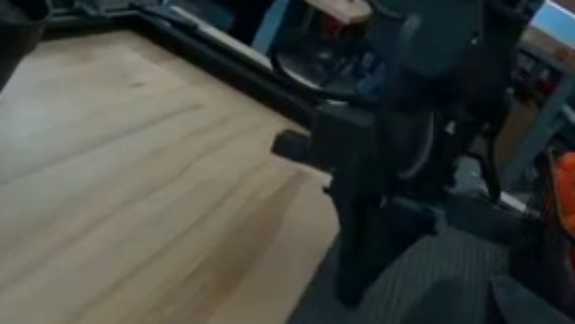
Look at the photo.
Input: Taking pixel (277, 236) as the closer one, how much farther is pixel (102, 79)? Tell me briefly.
Output: 11.9 cm, approximately.
Input: Compared with pixel (225, 1), is pixel (246, 117) closer to the camera? True or false?
Output: True.
Input: How far is pixel (225, 1) away from pixel (47, 9)? Tell me briefly.
Output: It comes to 225.7 cm.
